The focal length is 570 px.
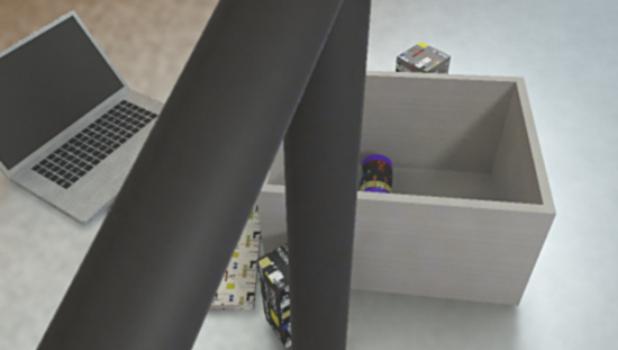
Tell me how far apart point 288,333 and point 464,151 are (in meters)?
0.485

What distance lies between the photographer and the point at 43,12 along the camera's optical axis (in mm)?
1621

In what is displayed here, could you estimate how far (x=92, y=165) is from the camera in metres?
1.144

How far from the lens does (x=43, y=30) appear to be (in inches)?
47.32

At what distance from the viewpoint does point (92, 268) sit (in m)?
0.226

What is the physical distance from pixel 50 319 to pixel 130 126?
462 mm

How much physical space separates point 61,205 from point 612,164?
3.483 ft

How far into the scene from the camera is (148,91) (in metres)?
1.336

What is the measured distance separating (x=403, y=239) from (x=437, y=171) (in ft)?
1.056

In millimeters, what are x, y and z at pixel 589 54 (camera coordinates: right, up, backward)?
(667, 287, -1381)

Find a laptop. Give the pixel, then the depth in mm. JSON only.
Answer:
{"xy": [55, 117], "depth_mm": 1204}

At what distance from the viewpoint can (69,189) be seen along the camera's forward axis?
110.1 cm

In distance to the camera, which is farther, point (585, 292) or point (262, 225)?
point (585, 292)

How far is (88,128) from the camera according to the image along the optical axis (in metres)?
1.227

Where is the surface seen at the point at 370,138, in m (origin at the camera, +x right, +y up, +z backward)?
(0.116, 0.069, -1.087)

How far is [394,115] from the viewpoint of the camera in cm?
103.9
